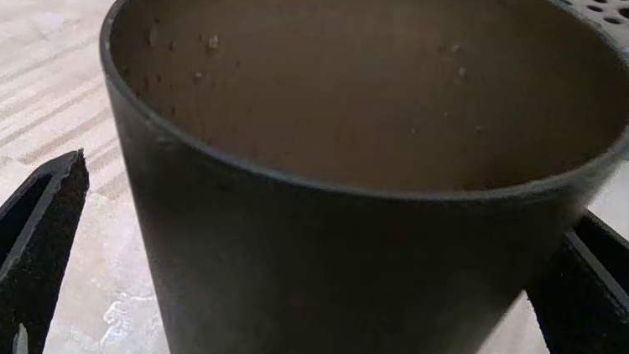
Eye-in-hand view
Would you say point column 66, row 328 lies more than 0.1 m from where the camera is? Return JSON.
=> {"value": true}
What's the distance from my viewpoint to point column 364, row 312, in meters? A rough figure will do. Return JSON.
=> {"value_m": 0.08}
Which has the lower depth value, point column 373, row 32 or point column 470, row 231? Return JSON.
=> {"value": "point column 470, row 231"}
Give the depth of point column 426, row 327 relative to the camera. (Unit: meters) A rough figure will do. Return JSON.
=> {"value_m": 0.08}
closest to cam between point column 113, row 227 and point column 57, row 72? Return JSON.
=> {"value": "point column 113, row 227"}
